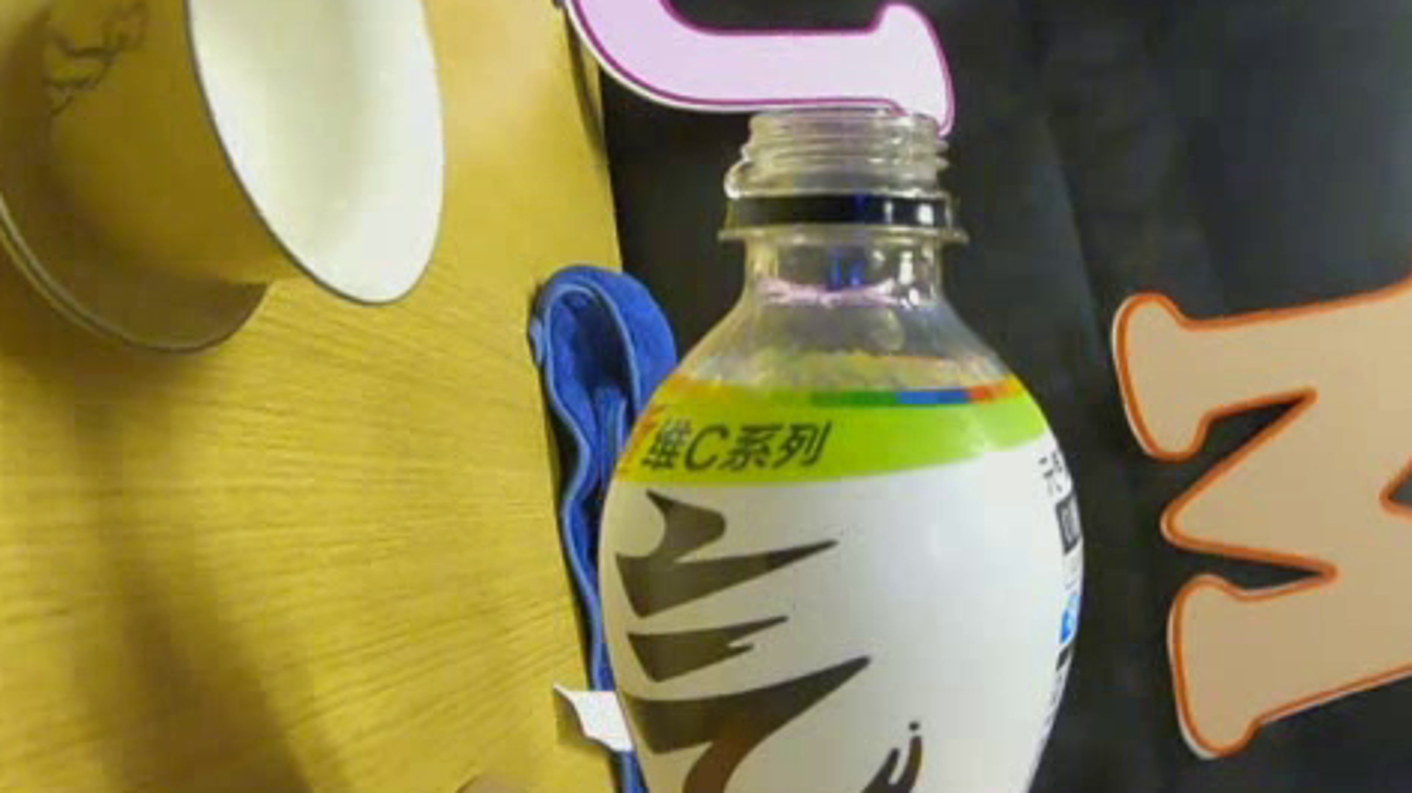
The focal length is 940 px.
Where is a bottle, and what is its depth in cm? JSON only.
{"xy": [848, 504], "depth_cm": 8.9}
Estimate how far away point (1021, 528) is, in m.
0.097
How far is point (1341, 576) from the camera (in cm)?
61.7
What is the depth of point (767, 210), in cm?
10.3
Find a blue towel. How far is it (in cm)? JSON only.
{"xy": [608, 354], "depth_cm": 44.3}
